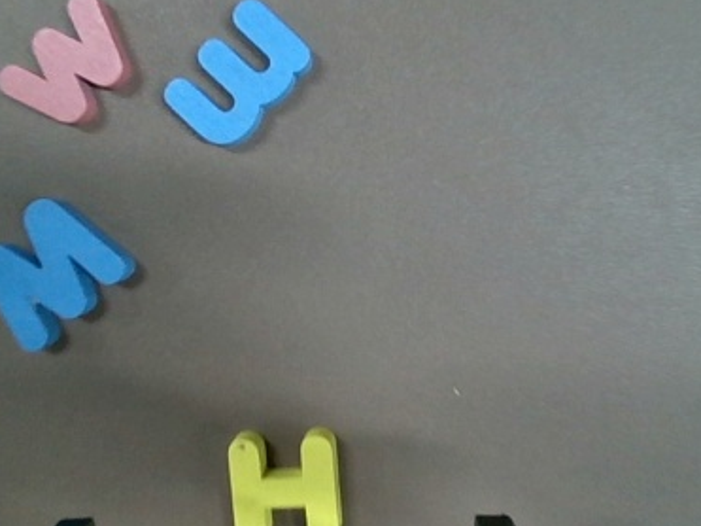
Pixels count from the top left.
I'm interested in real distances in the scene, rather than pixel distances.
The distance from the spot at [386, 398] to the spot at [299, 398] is 2.5cm.
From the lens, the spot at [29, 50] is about 20.2cm away.
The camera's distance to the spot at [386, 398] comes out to 20.7cm.
